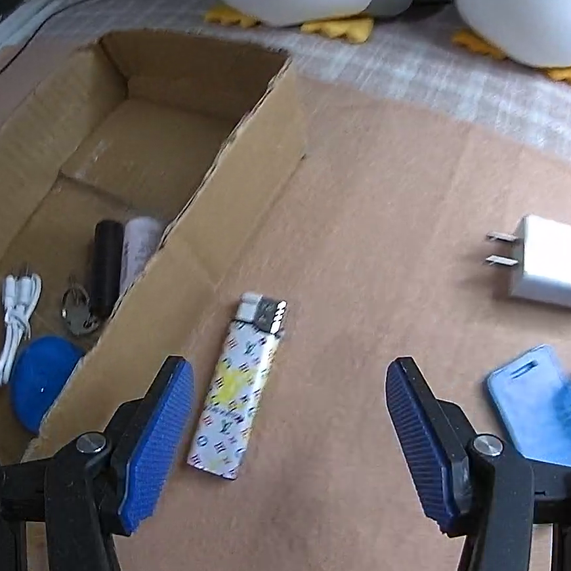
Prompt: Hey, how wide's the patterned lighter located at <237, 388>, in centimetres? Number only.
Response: 2.2

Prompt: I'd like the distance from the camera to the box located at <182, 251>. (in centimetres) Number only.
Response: 14.7

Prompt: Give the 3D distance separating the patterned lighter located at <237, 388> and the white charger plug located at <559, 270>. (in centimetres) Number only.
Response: 14.9

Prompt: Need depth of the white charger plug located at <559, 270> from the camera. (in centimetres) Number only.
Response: 14.9

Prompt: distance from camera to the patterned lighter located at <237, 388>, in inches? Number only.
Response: 6.4

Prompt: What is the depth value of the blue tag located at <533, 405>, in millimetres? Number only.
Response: 143

